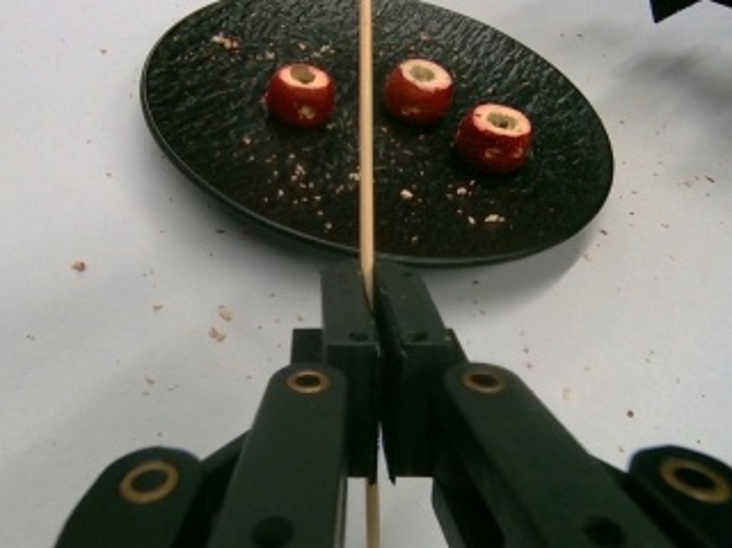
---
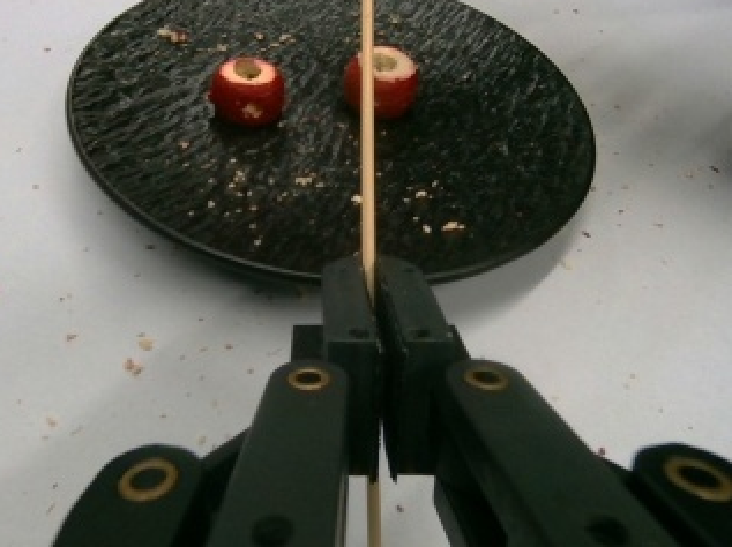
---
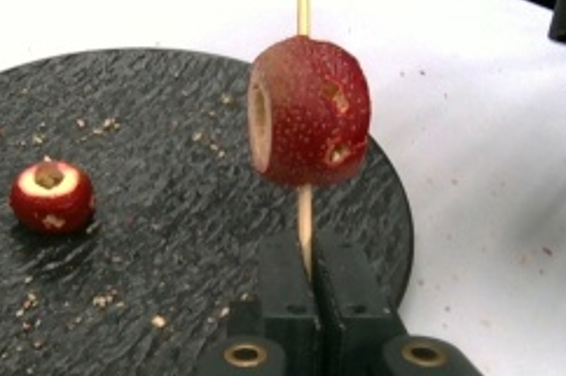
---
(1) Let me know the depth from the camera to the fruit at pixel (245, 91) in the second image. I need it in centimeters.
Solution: 19 centimeters.
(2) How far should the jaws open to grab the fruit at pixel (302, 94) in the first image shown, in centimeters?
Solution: 3 centimeters.
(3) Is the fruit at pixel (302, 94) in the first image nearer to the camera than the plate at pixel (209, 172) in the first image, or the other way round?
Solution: The plate.
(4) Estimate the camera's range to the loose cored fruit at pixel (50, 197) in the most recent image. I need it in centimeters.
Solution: 18 centimeters.
